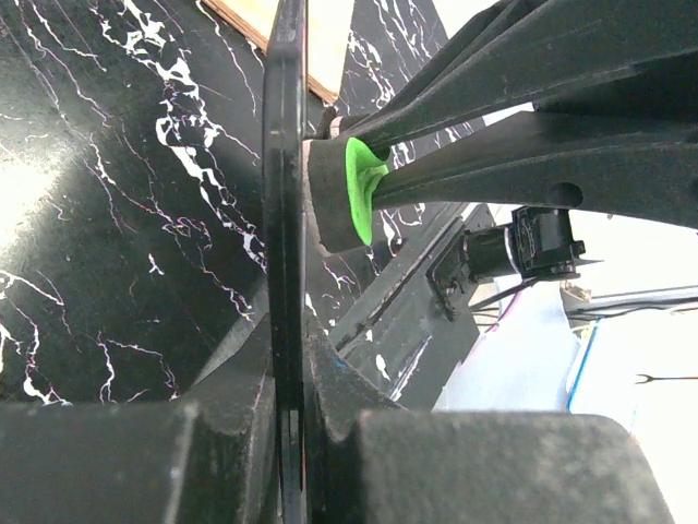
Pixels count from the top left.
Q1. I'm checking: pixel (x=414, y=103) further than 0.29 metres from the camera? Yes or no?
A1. no

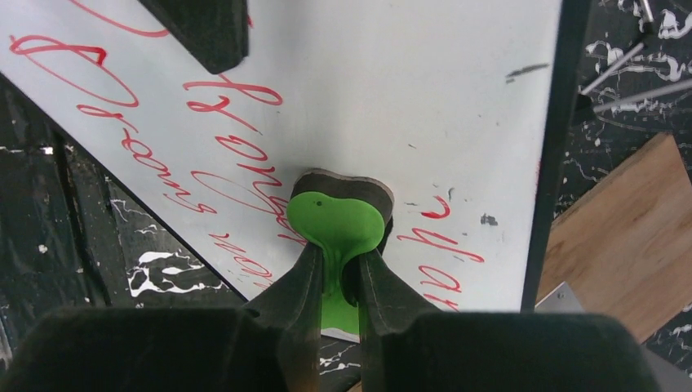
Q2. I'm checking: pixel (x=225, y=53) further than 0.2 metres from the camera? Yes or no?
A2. no

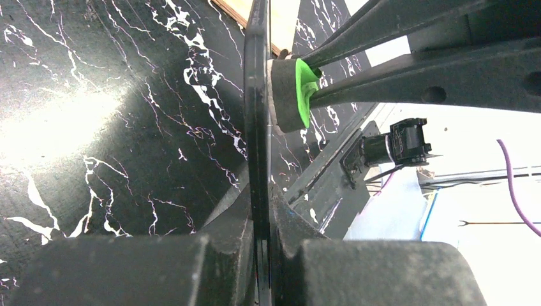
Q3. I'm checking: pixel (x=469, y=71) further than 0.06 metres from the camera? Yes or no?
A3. yes

